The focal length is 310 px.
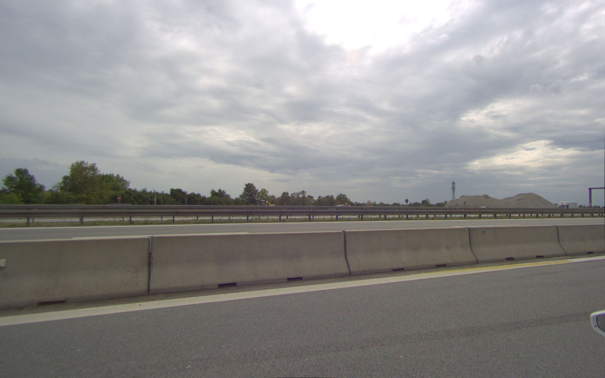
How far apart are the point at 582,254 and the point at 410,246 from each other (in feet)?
18.2

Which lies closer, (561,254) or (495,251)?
(495,251)

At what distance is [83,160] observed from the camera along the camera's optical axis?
60225mm

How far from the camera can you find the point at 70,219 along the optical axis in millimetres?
16172

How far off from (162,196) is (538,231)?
185ft

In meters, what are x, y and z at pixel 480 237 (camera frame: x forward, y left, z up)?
(7.74, -4.37, -1.10)

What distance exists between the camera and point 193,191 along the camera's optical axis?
62.8m

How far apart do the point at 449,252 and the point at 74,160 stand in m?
71.6

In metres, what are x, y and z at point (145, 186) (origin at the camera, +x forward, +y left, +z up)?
(54.96, 28.18, 0.84)

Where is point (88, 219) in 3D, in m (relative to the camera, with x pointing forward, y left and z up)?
(16.64, 11.62, -1.47)

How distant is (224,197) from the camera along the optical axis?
230ft

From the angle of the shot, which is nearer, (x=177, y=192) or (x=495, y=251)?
(x=495, y=251)

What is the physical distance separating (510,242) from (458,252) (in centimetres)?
197

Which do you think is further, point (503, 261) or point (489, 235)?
point (489, 235)

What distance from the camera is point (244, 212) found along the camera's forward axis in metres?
17.7

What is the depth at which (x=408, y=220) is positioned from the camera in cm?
1946

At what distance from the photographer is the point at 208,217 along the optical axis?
20.7 meters

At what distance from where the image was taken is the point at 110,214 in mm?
14960

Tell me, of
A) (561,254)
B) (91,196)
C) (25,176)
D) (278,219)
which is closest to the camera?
(561,254)

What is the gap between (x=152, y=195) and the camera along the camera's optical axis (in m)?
52.6

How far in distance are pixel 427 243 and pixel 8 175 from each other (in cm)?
9918

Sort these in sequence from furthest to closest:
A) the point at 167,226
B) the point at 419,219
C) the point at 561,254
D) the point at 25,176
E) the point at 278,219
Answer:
the point at 25,176, the point at 419,219, the point at 278,219, the point at 167,226, the point at 561,254

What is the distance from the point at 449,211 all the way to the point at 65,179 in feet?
223
